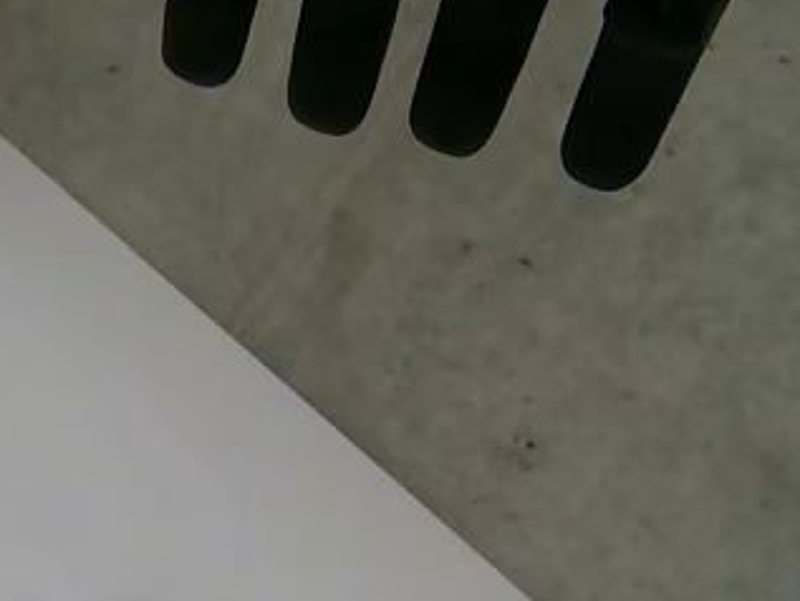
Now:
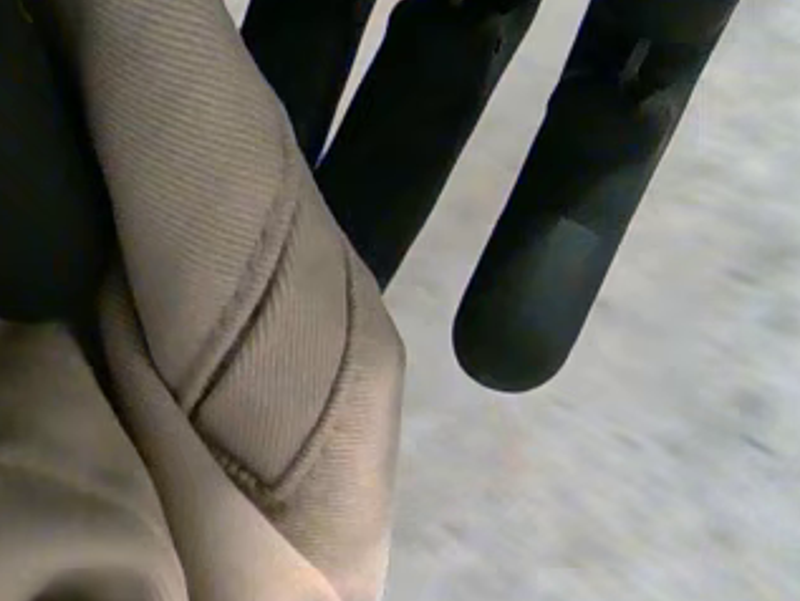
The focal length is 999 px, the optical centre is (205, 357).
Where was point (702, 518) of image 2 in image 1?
out of view
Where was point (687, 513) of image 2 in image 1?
out of view
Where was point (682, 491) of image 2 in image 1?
out of view
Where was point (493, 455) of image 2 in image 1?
hidden
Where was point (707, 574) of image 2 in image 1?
out of view
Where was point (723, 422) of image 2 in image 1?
out of view
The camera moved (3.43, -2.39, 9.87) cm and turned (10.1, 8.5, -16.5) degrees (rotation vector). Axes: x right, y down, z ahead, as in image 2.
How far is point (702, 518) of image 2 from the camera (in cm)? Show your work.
In image 1: out of view, so can't triangulate
Depth by eye ≈ 50.5 cm
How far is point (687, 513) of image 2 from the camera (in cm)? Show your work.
In image 1: out of view, so can't triangulate
Depth by eye ≈ 50.8 cm
